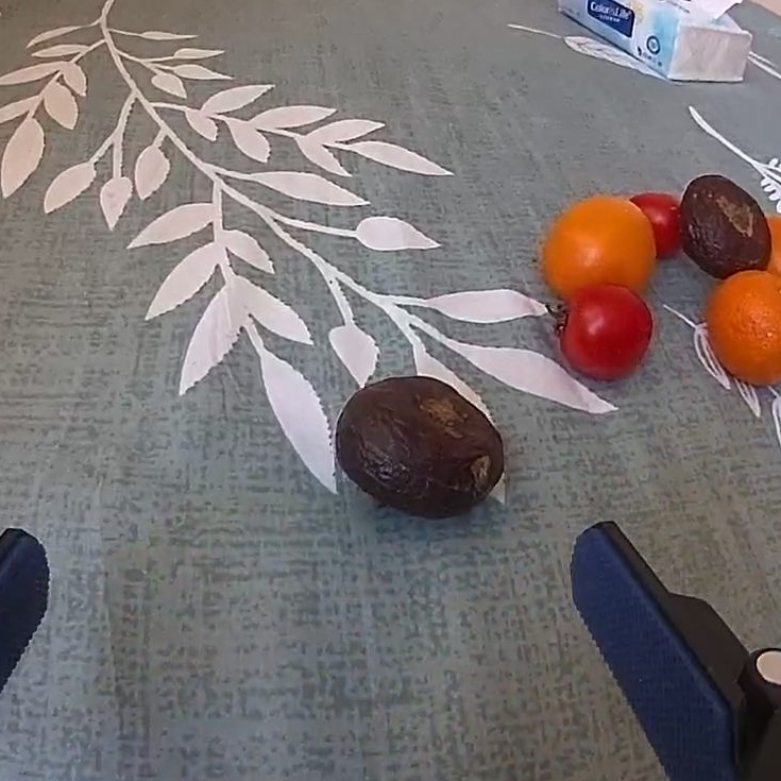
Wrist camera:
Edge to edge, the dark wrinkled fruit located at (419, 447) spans 4 centimeters.
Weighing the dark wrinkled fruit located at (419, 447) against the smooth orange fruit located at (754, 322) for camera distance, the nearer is the dark wrinkled fruit.
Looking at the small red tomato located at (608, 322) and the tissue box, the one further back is the tissue box.
